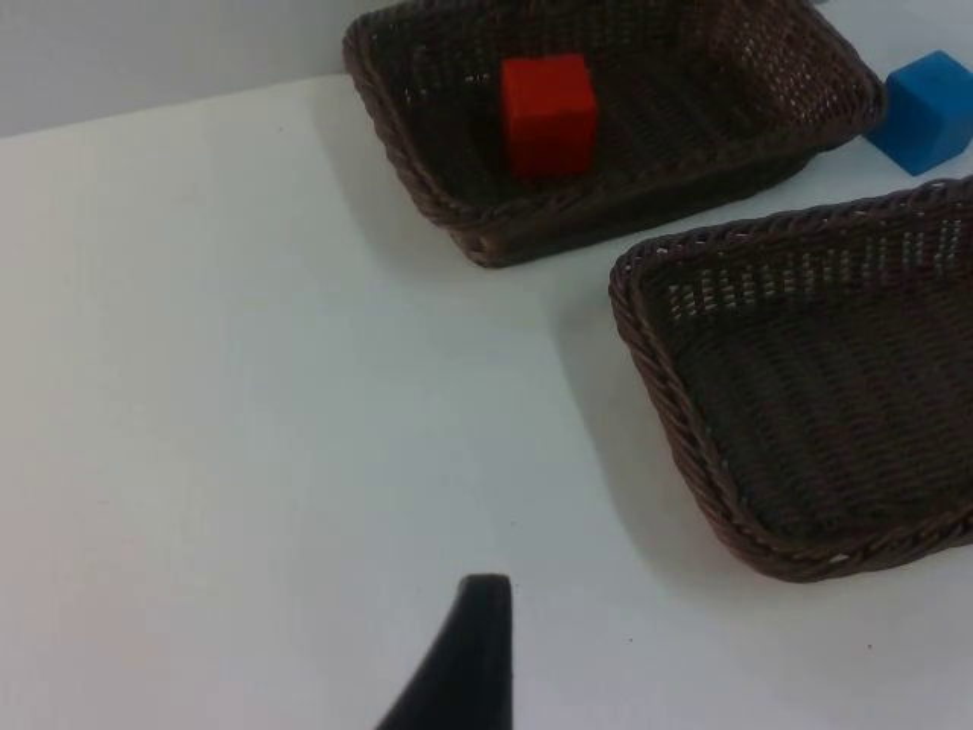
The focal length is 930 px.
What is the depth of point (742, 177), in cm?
54.3
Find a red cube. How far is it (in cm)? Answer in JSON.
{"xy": [549, 95], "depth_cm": 53.7}
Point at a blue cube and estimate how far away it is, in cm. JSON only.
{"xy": [928, 128], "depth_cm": 58.4}
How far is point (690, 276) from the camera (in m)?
0.495
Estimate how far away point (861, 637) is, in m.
0.437
